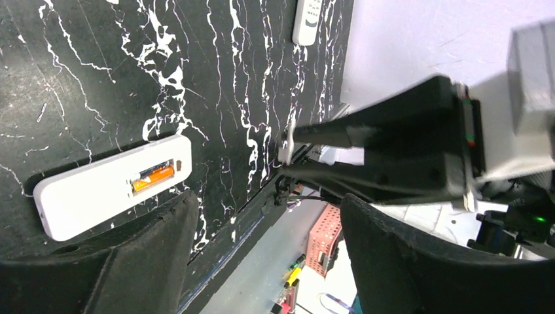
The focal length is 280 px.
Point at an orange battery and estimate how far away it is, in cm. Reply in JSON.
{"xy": [164, 173], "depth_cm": 26.4}
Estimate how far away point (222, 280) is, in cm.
48.3
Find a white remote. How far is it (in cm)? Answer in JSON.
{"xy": [305, 29], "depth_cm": 41.7}
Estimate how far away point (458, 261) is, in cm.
5.5
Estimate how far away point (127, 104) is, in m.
0.229
